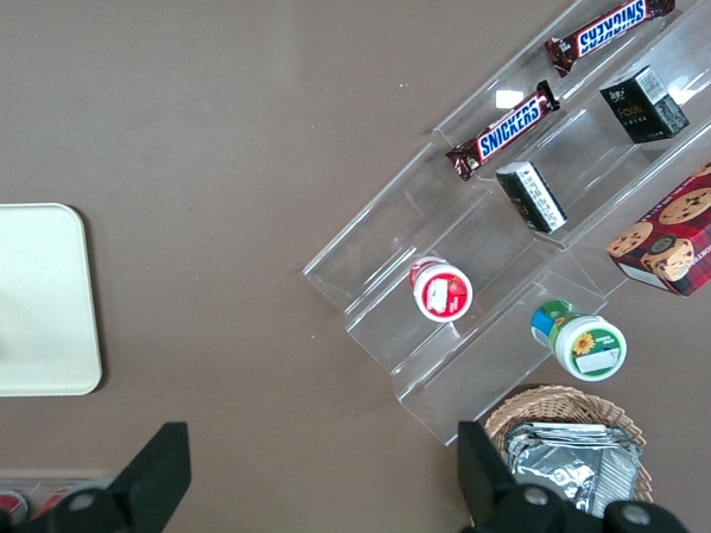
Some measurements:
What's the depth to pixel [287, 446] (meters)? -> 0.644 m
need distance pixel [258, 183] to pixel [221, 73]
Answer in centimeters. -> 13.5 cm
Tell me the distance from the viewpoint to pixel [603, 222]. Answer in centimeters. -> 48.9 cm
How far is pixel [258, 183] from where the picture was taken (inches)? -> 22.9 in
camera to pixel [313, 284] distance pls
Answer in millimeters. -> 603 mm
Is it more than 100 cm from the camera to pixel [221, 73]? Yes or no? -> No
